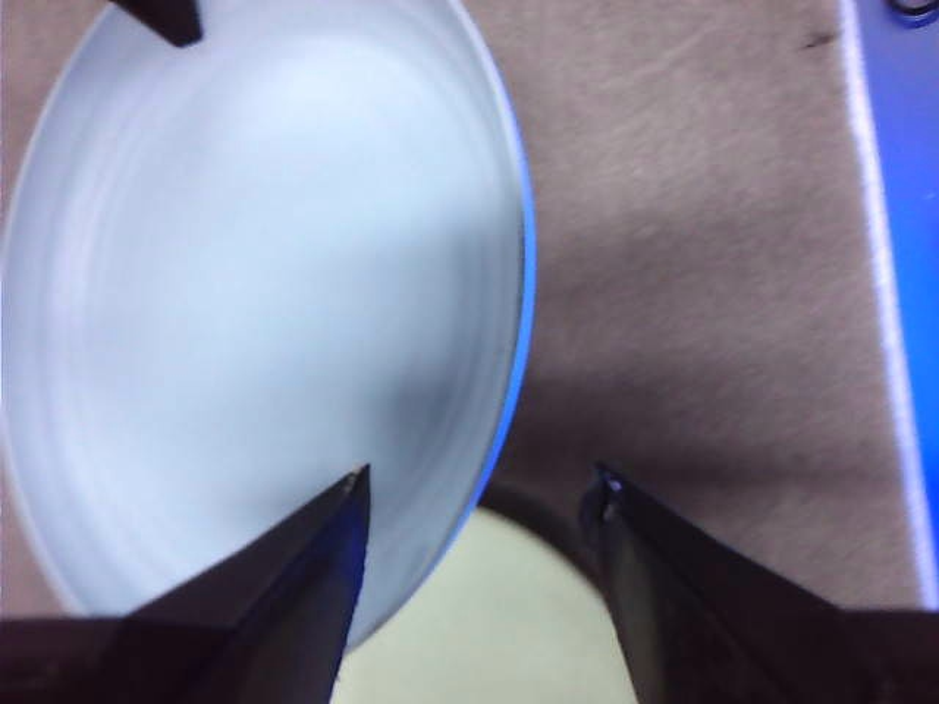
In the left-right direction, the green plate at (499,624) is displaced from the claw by 8 millimetres right.
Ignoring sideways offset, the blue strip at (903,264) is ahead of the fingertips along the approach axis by 92 millimetres.
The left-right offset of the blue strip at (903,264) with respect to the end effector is 133 millimetres right.
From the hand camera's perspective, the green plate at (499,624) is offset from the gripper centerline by 140 millimetres down.
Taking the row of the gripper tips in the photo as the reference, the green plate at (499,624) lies below it.
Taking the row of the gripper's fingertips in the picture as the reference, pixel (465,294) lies above it.
